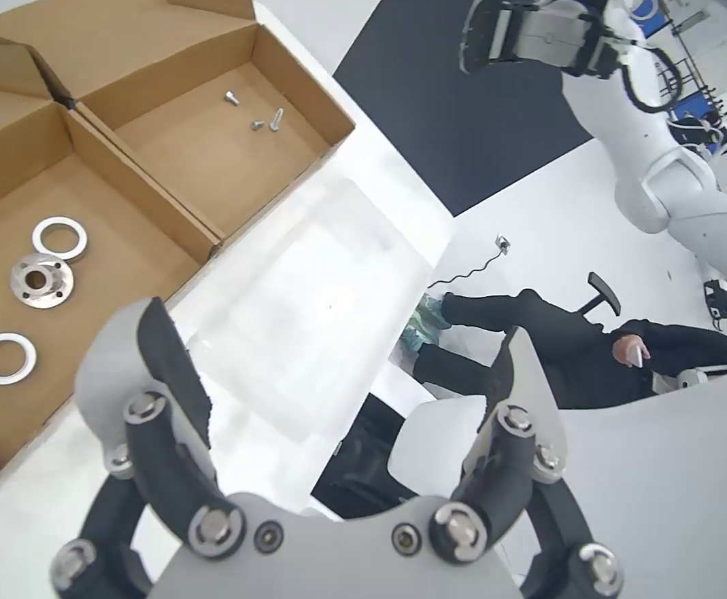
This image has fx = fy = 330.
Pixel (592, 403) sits 1078 millimeters from the camera.
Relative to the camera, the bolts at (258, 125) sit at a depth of 498 millimeters.
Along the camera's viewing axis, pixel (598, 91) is 430 millimeters out.
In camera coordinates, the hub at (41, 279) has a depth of 290 millimeters.
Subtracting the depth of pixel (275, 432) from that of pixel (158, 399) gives -328 millimeters.
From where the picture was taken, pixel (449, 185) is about 1329 millimeters away.
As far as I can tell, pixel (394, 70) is 1139 millimeters from the camera.
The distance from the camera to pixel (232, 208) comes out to 448 millimeters.
